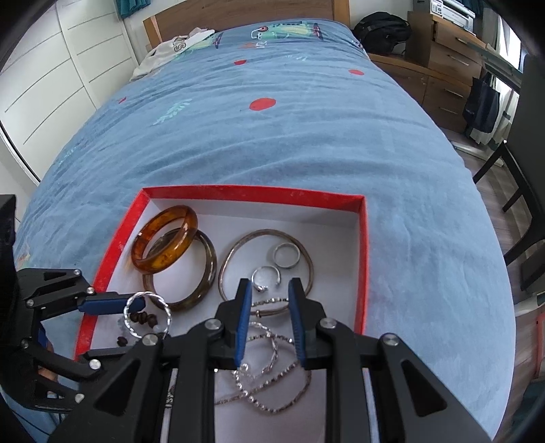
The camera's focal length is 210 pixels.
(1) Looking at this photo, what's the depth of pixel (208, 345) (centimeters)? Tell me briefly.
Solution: Seen from the camera, pixel (208, 345) lies at a depth of 6.8 centimeters.
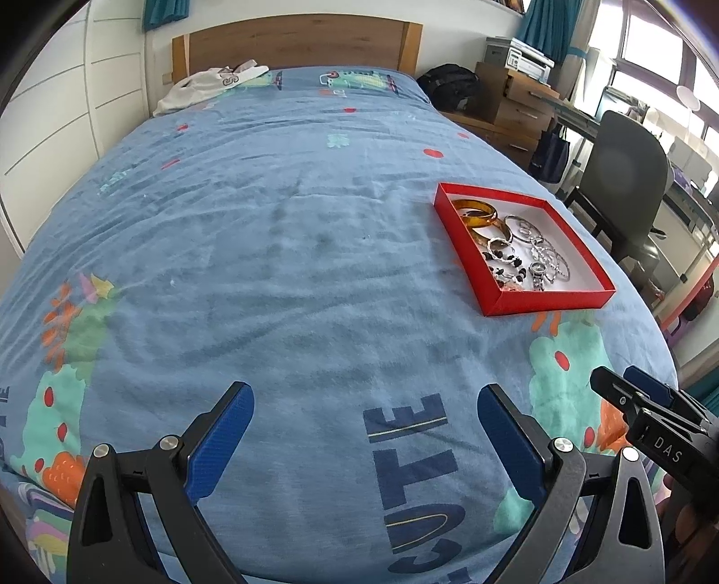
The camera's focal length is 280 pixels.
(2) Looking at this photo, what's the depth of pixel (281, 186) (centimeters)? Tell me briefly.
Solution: Seen from the camera, pixel (281, 186) lies at a depth of 35.2 centimeters.
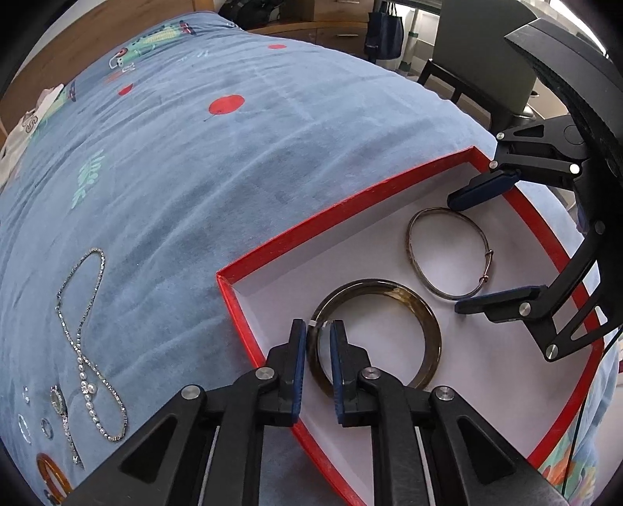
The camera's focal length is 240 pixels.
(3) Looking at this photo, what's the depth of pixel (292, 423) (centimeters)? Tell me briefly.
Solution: Seen from the camera, pixel (292, 423) lies at a depth of 6.5 centimeters.
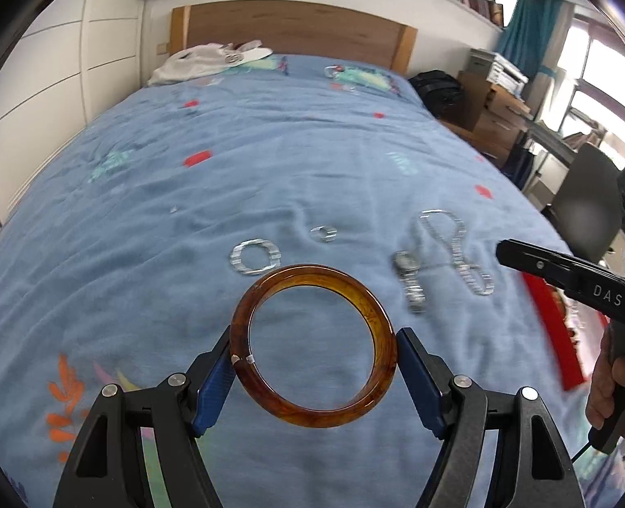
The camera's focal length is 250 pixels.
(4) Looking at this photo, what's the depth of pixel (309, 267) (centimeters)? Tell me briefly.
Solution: Seen from the camera, pixel (309, 267) lies at a depth of 12.1 centimeters.
